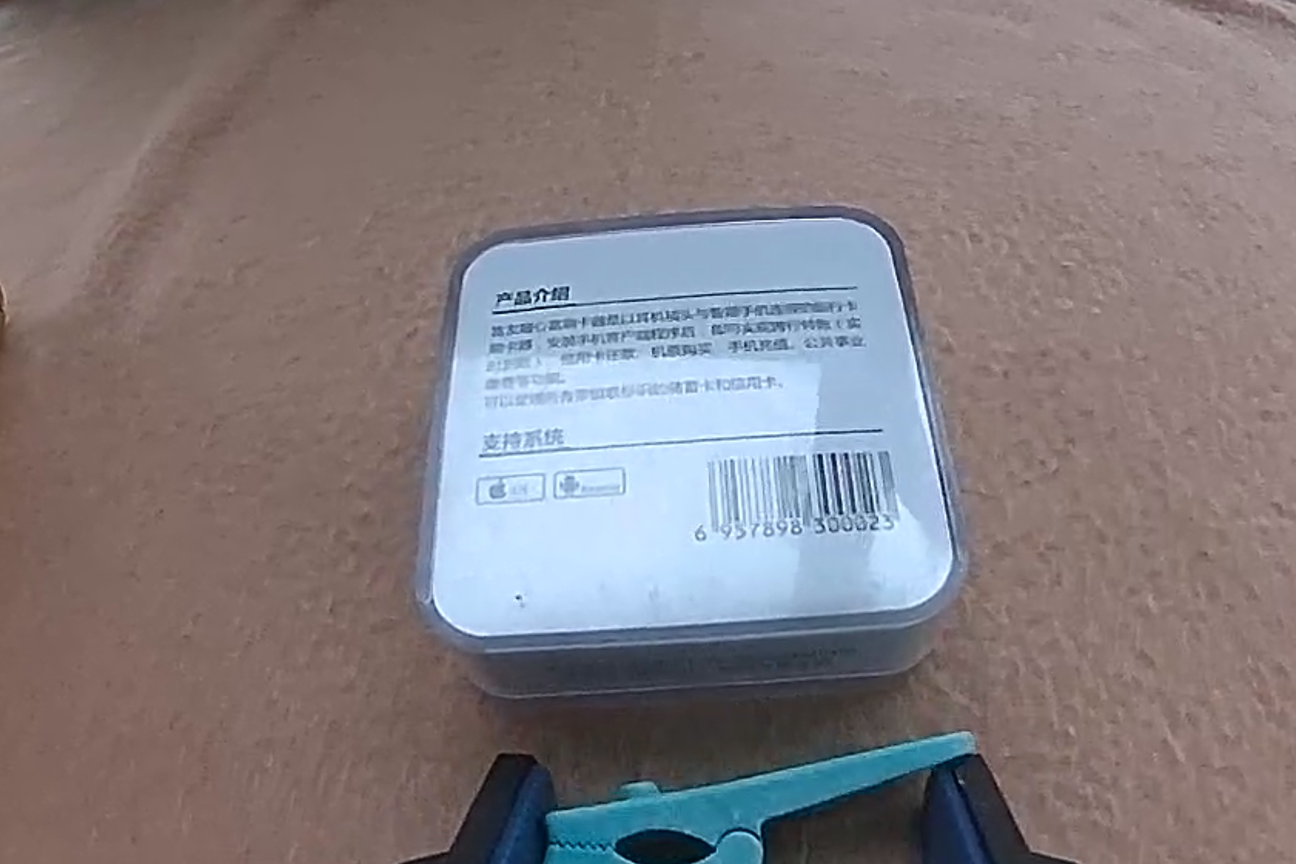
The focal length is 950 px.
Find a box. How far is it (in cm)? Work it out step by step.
Location: (692, 475)
Edges: (429, 467), (941, 438)
Size in the image = √((941 − 429)² + (467 − 438)²) = 513 px
Actual size ≈ 6.8 cm
Distance = focal length × actual size / size in the image = 950 × 6.8 / 513 = 12.6 cm
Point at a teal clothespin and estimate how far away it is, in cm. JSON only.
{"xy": [683, 850], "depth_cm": 11.8}
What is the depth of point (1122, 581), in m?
0.14
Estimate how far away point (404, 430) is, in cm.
15.3
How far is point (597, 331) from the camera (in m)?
0.13
